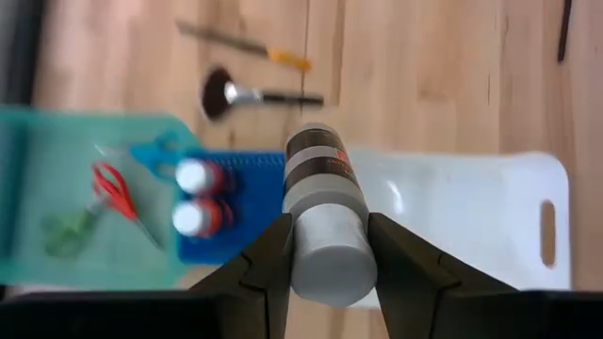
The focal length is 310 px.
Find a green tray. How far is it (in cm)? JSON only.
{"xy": [49, 139], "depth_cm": 39.2}
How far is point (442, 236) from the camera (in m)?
0.33
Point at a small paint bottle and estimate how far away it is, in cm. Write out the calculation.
Position in the image: (202, 216)
Edge pixels: (203, 199), (203, 237)
Size in pixels = 237 - 199 = 38 px
True size ~ 3.4 cm
Distance from the camera = focal length * true size / size in pixels = 310 * 3.4 / 38 = 27.7 cm
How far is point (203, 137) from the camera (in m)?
0.37
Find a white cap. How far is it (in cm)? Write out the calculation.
Position in the image: (195, 179)
Edge pixels: (179, 163), (205, 189)
Size in pixels = sqrt((205 - 179)**2 + (189 - 163)**2) = 37 px
True size ~ 3.2 cm
Distance from the camera = focal length * true size / size in pixels = 310 * 3.2 / 37 = 26.8 cm
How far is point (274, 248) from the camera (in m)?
0.08
